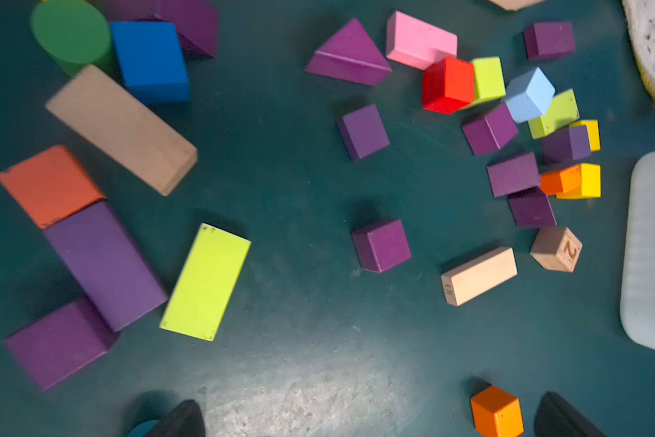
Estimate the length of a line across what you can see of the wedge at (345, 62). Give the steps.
Real span: about 4.2 cm
Edge pixels: (327, 41), (364, 85)
Span in the image = sqrt((364 - 327)^2 + (85 - 41)^2) = 57 px
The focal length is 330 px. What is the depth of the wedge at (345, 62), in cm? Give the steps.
Distance = focal length * real span / span in the image = 330 * 4.2 / 57 = 24.3 cm
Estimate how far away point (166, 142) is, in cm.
17.7
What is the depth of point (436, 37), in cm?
26.9
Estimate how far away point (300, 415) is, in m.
0.235
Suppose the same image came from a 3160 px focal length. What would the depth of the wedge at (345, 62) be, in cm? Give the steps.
Distance = focal length * real span / span in the image = 3160 * 4.2 / 57 = 232.8 cm
